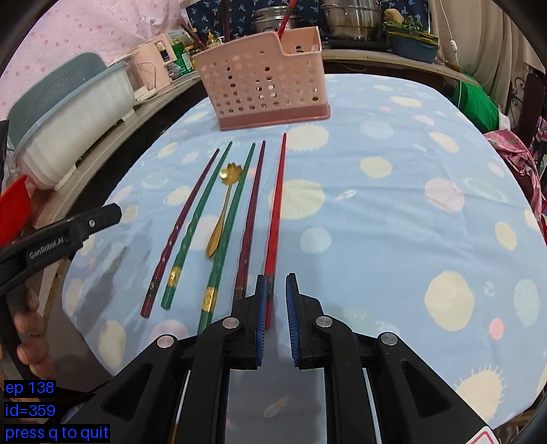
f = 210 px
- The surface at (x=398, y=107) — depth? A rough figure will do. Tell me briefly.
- About 27cm.
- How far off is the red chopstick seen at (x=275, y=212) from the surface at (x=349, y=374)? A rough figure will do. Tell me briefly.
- Around 15cm.
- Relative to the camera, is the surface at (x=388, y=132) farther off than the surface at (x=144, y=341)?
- yes
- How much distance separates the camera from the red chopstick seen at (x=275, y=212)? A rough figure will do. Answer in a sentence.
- I'd say 19cm.
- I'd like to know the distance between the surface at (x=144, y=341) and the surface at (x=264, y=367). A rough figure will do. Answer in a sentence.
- It's about 11cm.
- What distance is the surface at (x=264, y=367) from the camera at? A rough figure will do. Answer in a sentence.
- I'd estimate 12cm.
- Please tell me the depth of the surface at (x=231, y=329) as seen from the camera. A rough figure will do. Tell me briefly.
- Somewhere near 7cm.
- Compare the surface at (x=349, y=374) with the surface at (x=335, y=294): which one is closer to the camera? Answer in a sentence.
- The closer one is the surface at (x=349, y=374).
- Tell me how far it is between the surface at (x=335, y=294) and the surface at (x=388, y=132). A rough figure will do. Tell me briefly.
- Around 22cm, point to point.
